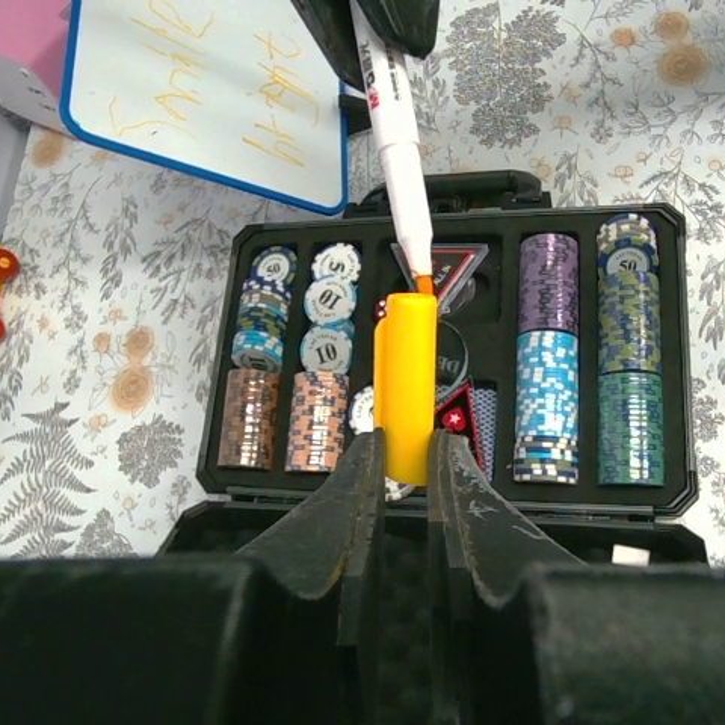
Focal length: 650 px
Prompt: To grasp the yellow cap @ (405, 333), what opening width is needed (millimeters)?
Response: Approximately 13 millimeters.

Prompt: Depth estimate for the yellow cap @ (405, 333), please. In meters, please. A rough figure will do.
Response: 0.14 meters.

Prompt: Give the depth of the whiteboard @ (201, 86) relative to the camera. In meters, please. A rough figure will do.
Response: Maybe 0.47 meters.

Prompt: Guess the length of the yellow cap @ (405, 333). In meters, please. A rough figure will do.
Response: Looks like 0.04 meters.

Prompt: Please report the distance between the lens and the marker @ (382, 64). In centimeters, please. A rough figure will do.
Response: Estimated at 14 centimeters.

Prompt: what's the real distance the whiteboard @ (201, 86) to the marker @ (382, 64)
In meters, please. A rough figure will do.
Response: About 0.39 meters apart.

